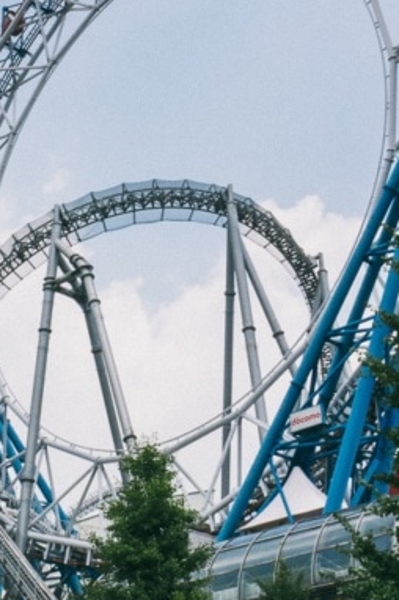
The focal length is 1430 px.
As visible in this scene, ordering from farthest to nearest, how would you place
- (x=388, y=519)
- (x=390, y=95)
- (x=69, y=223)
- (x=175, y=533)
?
1. (x=69, y=223)
2. (x=390, y=95)
3. (x=388, y=519)
4. (x=175, y=533)

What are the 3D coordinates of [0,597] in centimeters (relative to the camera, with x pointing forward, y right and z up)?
(2328, -321, -479)

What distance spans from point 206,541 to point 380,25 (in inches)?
503

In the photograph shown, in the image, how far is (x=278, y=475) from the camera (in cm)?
3680

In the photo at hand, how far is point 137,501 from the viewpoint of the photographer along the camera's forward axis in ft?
64.5

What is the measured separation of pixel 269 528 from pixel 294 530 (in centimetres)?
487

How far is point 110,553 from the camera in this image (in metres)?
19.3

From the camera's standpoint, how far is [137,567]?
19.3 m

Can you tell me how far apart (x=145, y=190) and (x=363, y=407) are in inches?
466

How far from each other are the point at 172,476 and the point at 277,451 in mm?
16409

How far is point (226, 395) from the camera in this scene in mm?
39796

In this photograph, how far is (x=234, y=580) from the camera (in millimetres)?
29593

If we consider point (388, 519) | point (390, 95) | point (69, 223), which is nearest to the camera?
point (388, 519)

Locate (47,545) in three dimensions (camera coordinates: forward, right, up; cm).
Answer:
(3566, -375, -606)

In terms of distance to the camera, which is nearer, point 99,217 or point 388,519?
point 388,519

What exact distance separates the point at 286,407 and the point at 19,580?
9.21m

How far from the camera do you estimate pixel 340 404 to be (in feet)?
121

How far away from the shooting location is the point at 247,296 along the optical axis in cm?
3973

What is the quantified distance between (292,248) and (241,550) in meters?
14.9

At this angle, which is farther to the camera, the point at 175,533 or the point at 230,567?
the point at 230,567

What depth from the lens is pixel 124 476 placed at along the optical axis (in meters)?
32.8

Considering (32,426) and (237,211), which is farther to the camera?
(237,211)

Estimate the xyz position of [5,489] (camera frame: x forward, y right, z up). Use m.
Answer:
(39.19, -5.29, -5.15)
